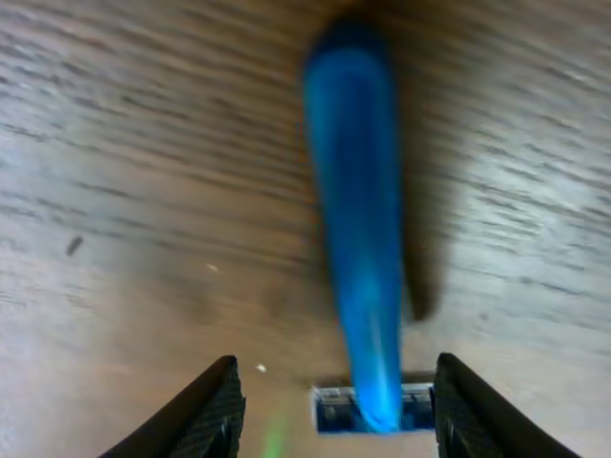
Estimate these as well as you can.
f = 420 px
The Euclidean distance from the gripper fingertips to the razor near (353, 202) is 5.0 cm.
